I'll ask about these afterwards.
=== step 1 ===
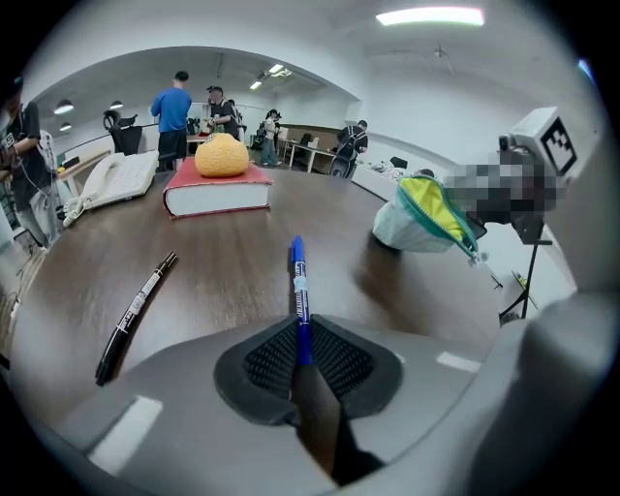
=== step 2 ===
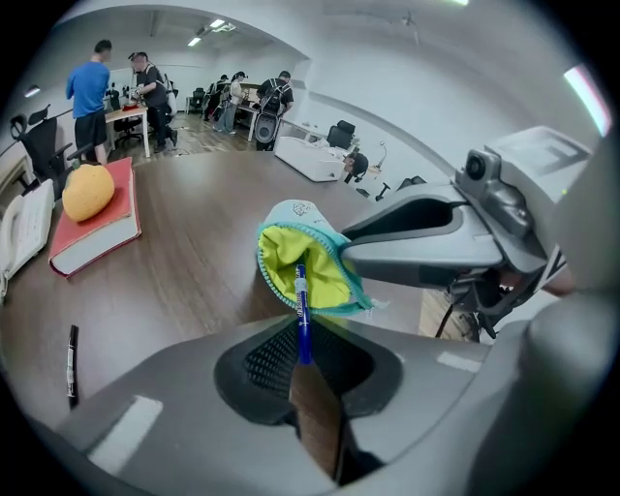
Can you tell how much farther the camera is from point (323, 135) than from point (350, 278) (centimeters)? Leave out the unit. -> 218.6
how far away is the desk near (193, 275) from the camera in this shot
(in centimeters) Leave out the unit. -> 17.4
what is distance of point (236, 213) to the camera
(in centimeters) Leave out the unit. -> 28.1
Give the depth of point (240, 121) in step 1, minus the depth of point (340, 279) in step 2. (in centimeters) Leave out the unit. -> 192.0
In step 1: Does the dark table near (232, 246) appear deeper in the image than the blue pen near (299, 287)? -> Yep.
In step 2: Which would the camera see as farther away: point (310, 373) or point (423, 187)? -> point (310, 373)
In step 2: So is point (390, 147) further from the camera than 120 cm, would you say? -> Yep.
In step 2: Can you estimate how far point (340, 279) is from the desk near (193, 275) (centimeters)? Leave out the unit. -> 19.5
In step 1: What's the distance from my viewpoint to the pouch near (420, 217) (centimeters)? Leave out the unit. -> 14.8
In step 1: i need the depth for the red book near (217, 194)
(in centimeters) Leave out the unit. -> 20.1
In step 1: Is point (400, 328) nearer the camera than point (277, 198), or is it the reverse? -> point (400, 328)
